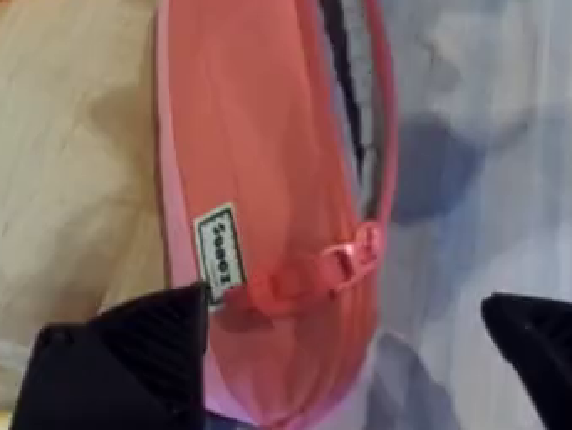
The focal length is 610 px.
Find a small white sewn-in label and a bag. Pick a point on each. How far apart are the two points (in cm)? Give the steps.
Small white sewn-in label: at (213, 227), depth ≈ 22.0 cm
Bag: at (274, 59), depth ≈ 21.2 cm
Difference across the image ≈ 6.1 cm
Depth difference = 22.0 - 21.2 = 0.8 cm
Distance = √(difference across the image² + depth difference²) = √(6.1² + 0.8²) = 6.2 cm
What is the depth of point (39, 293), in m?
0.24
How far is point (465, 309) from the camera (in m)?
0.29
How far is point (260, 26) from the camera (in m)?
0.22
